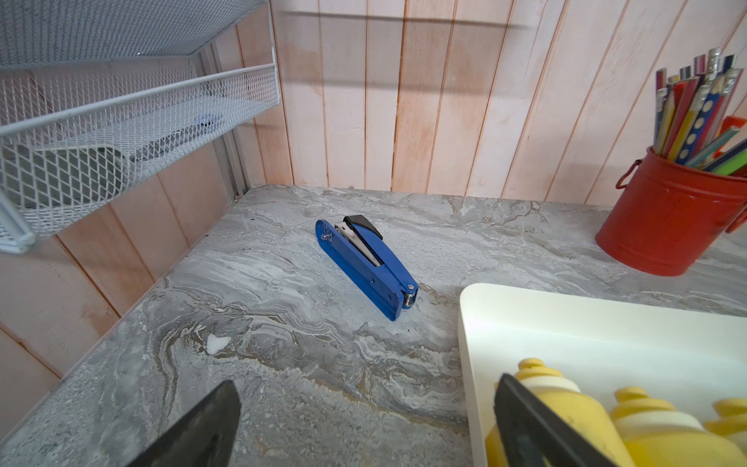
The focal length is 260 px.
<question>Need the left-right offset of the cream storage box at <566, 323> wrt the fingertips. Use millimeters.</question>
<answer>179 mm right</answer>
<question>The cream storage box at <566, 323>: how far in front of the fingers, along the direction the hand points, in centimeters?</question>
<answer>approx. 11.4 cm</answer>
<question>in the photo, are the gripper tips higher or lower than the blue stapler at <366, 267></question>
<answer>lower</answer>
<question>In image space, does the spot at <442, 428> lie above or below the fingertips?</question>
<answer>below</answer>
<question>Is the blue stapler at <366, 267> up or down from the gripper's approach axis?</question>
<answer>down</answer>
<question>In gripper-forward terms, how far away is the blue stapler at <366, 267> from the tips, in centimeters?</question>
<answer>approx. 16.1 cm</answer>
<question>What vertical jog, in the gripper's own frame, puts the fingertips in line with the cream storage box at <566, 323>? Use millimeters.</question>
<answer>81 mm down</answer>
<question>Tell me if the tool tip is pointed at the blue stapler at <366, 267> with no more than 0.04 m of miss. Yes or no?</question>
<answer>no</answer>
